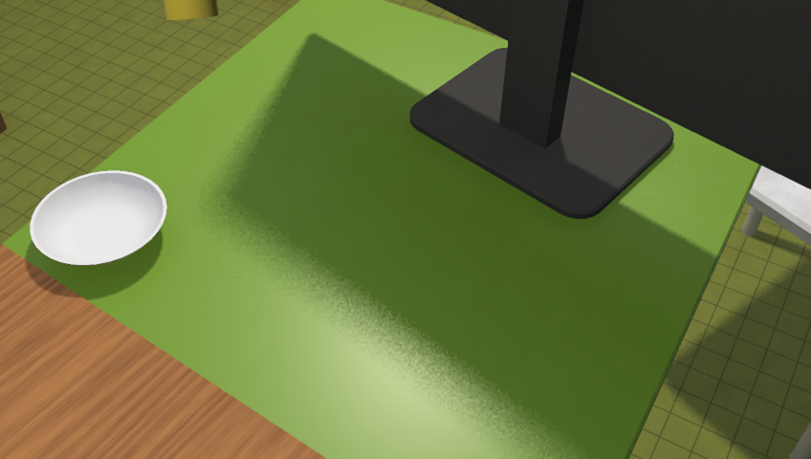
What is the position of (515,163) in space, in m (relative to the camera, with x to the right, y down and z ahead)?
(0.102, -0.062, 0.836)

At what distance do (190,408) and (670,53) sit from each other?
0.467 meters

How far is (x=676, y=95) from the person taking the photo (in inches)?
29.34

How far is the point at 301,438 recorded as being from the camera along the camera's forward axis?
64.3cm

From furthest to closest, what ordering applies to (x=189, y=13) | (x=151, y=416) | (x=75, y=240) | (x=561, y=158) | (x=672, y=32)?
(x=561, y=158) → (x=75, y=240) → (x=672, y=32) → (x=151, y=416) → (x=189, y=13)

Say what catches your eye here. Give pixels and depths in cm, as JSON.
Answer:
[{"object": "monitor", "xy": [641, 58], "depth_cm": 75.0}]

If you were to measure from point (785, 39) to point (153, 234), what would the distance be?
0.515m

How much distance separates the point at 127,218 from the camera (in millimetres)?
789

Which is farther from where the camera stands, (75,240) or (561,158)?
(561,158)

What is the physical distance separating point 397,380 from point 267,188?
0.790ft

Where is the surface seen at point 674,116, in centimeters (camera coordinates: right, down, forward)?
(22.7, -9.6, 75.8)

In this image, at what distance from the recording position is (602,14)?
75.2cm

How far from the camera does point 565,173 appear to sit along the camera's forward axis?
826 millimetres

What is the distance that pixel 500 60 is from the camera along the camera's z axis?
0.948m

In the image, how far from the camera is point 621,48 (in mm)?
758

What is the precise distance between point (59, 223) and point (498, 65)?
1.510ft

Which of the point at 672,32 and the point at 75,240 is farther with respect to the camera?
the point at 75,240

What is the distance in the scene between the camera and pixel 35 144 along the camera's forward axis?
6.625 ft
